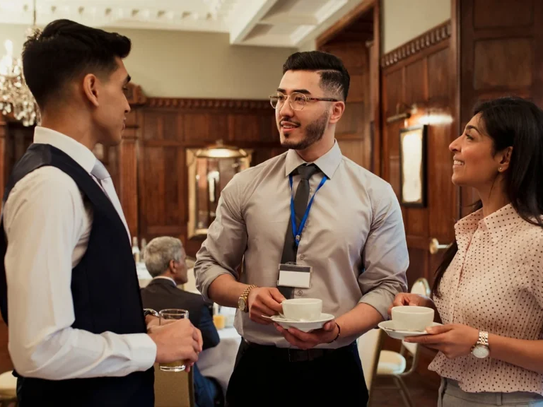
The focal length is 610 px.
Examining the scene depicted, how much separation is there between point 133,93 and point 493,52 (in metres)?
5.55

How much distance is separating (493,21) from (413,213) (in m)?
1.91

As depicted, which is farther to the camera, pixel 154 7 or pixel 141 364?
pixel 154 7

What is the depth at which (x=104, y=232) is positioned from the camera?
1.30m

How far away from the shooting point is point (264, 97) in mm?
9337

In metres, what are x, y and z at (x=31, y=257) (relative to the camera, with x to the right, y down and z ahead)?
(-0.46, 0.10, 1.18)

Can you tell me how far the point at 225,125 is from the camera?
9.25 meters

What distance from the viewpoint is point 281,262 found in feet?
6.45

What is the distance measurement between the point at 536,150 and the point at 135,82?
7931 millimetres

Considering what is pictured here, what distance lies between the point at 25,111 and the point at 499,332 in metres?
6.27

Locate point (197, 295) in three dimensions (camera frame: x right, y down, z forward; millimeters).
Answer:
(-413, 513, 3408)

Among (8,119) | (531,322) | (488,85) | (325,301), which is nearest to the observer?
(531,322)

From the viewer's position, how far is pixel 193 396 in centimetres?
303

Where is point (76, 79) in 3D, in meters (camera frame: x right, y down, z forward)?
(-0.44, -0.28, 1.39)

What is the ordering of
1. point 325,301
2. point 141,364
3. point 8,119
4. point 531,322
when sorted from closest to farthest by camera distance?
point 141,364 → point 531,322 → point 325,301 → point 8,119

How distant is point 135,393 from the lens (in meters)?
1.39

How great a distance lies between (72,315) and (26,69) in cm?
58

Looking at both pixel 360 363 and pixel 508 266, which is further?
pixel 360 363

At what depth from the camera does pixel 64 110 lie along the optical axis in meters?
1.39

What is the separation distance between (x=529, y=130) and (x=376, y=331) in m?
2.03

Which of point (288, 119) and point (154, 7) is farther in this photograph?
point (154, 7)

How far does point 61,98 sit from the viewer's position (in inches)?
54.7

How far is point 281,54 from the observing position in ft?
30.8
